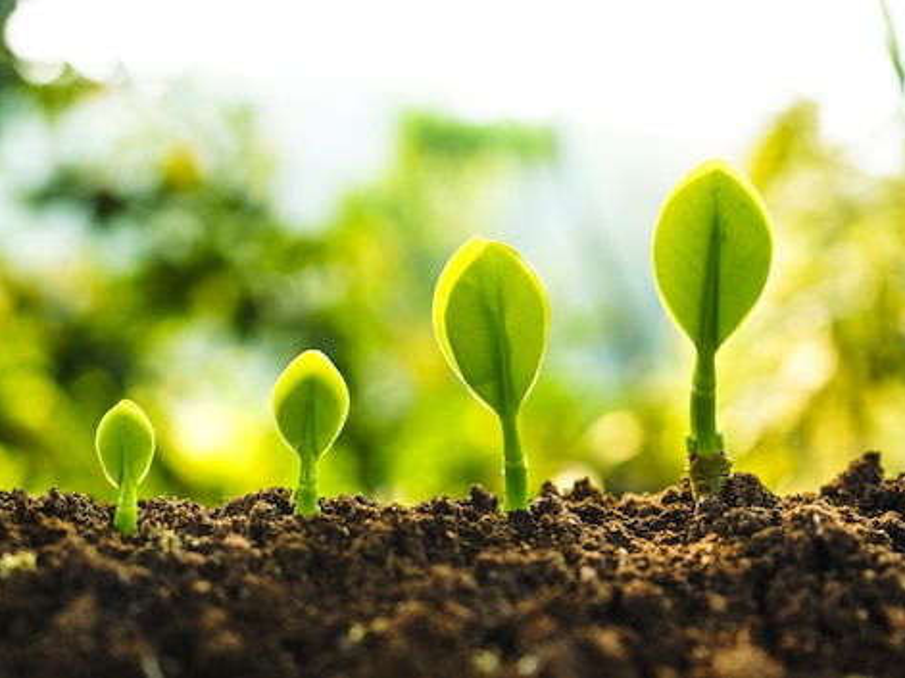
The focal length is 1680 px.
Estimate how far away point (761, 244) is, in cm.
38.9
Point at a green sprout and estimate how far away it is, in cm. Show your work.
Position in the image: (711, 290)
Edge pixels: (704, 498), (715, 160)
Size in the image = √((715 − 704)² + (498 − 160)²) = 338 px
Actual size ≈ 7.9 cm
Depth = focal length × actual size / size in the image = 1680 × 7.9 / 338 = 39.3 cm
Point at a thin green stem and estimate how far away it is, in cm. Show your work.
Position in the image: (704, 408)
Edge pixels: (704, 352), (704, 454)
Size in the image = 454 − 352 = 102 px
Actual size ≈ 2.4 cm
Depth = focal length × actual size / size in the image = 1680 × 2.4 / 102 = 39.5 cm
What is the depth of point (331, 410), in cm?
39.8
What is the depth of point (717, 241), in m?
0.390
